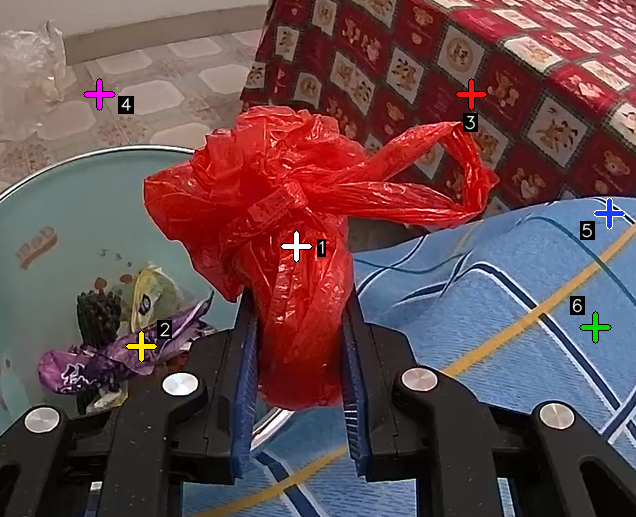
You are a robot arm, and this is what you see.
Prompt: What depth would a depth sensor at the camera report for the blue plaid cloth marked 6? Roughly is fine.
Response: 23 cm

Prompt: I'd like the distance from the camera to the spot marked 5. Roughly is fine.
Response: 30 cm

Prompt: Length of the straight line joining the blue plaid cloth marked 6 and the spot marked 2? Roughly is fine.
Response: 30 cm

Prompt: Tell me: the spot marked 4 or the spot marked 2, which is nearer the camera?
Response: the spot marked 2

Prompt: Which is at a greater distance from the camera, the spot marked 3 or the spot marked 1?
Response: the spot marked 3

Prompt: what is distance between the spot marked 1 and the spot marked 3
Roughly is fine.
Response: 66 cm

